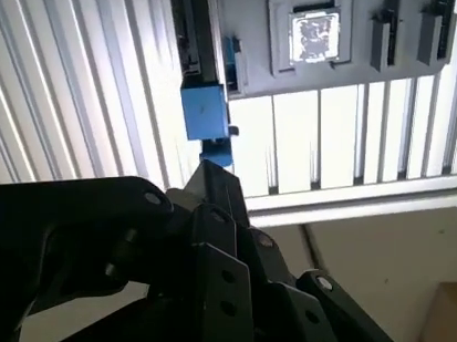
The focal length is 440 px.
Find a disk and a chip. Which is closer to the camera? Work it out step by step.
Disk: at (206, 112), depth ≈ 20.7 cm
Chip: at (314, 35), depth ≈ 31.8 cm
Compare the depths: 20.7 < 31.8
Closer: disk
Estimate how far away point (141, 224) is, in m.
0.105
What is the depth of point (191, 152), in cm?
39.1
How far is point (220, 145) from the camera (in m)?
0.216
